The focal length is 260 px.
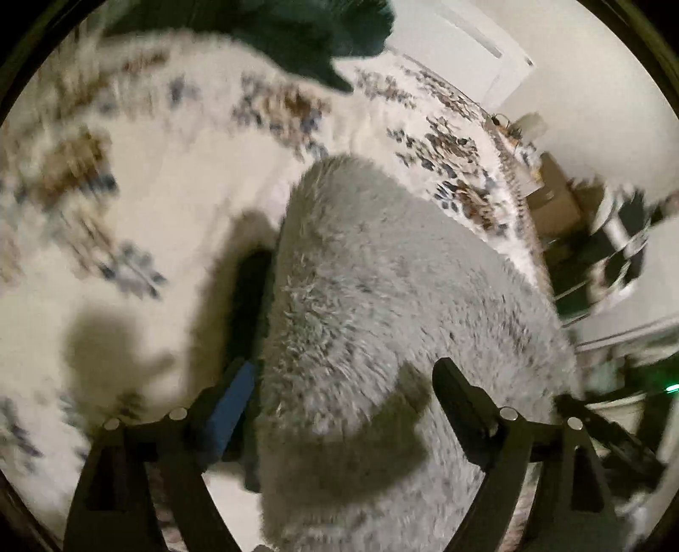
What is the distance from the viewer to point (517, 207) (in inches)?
26.14

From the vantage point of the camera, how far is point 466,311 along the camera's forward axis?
0.151m

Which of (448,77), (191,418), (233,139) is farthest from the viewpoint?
(448,77)

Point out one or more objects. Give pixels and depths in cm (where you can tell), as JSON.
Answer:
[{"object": "floral bedspread", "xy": [161, 178], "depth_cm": 23.0}, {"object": "dark blue folded garment", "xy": [311, 35]}]

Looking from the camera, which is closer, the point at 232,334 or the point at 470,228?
the point at 232,334

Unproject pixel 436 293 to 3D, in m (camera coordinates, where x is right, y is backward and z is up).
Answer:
(0.054, -0.145, -0.002)

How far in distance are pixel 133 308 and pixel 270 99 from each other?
378 millimetres

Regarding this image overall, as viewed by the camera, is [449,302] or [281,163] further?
[281,163]

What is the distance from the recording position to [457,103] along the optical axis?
79.1cm

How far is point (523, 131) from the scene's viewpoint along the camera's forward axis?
1.080m

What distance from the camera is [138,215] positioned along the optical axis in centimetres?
21.0

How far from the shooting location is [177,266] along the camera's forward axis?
22.2 cm

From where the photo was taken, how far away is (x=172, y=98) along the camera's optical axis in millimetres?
256

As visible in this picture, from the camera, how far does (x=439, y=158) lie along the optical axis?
20.14 inches

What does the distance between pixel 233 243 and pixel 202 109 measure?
0.240 metres

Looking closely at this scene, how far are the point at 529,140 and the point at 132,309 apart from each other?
1.907 metres

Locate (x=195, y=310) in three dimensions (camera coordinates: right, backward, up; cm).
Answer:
(-14.7, -22.7, -2.0)

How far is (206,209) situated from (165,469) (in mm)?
270
